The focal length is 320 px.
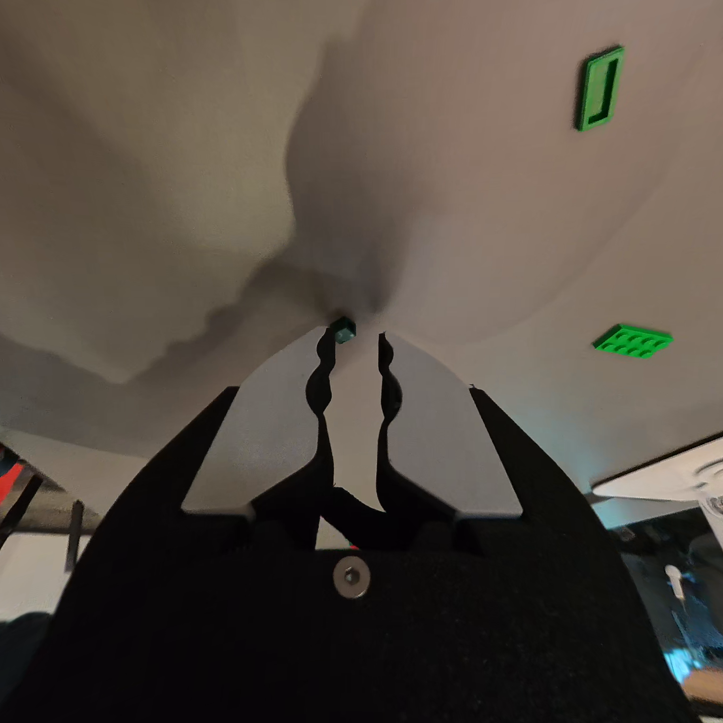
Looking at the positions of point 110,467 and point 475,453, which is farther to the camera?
point 110,467

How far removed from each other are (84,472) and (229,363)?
0.251m

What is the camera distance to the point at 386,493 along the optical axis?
2.92 inches

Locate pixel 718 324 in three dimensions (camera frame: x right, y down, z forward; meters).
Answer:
(0.173, -0.018, 0.159)

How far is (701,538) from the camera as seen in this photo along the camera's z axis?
7.220ft

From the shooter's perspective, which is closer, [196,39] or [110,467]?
[196,39]

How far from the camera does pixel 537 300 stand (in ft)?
0.474

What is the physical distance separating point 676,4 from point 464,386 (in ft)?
0.331

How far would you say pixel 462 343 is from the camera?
0.547ft

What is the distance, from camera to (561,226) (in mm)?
116

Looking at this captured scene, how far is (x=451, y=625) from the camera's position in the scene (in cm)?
4.5

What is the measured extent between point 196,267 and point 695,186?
0.178 m

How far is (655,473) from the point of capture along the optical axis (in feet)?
1.040

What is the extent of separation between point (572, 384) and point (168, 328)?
230 millimetres

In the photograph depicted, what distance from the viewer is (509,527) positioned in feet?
0.202

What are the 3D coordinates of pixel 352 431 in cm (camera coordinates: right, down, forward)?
(-0.8, 5.2, 24.3)

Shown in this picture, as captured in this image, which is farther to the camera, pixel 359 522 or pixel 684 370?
pixel 684 370
